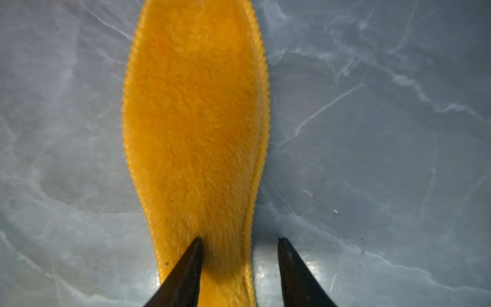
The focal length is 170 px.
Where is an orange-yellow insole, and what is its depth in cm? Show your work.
Pixel: (197, 97)
Endpoints: (126, 153), (265, 153)
Span in pixels = 265 − 126 = 139 px
Real span ≈ 7.9 cm
Depth = focal length × real span ÷ span in pixels = 170 × 7.9 ÷ 139 = 9.7 cm
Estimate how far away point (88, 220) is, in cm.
10.9
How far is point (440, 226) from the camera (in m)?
0.096
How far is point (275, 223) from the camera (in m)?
0.102
